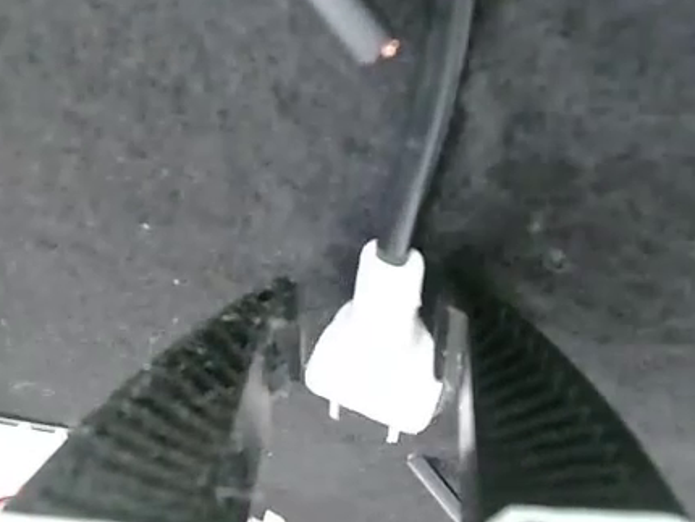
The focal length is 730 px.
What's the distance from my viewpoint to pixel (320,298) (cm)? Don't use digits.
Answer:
fourteen centimetres
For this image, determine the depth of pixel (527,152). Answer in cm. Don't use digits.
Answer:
nine centimetres
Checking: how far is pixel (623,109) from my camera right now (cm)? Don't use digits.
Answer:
eight centimetres
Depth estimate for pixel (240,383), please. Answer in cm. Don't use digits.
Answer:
eleven centimetres
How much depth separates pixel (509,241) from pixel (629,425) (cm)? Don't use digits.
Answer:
three centimetres
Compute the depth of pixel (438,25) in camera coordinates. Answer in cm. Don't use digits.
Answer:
eight centimetres
